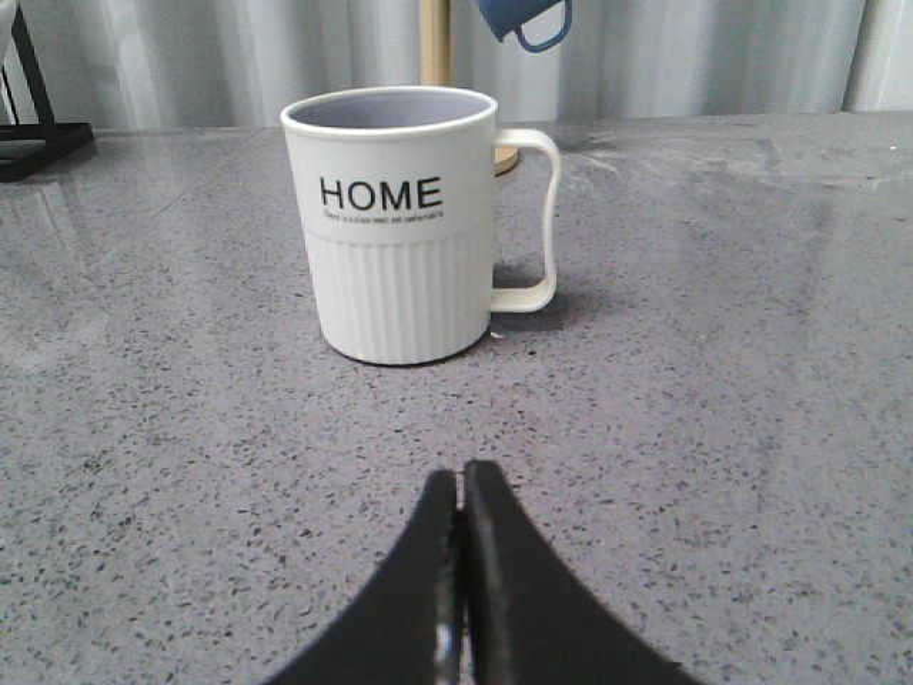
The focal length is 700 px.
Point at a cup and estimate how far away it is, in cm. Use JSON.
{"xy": [398, 230], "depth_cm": 25.8}
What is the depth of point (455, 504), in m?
0.099
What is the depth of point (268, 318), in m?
0.330
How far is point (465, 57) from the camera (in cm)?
67.7
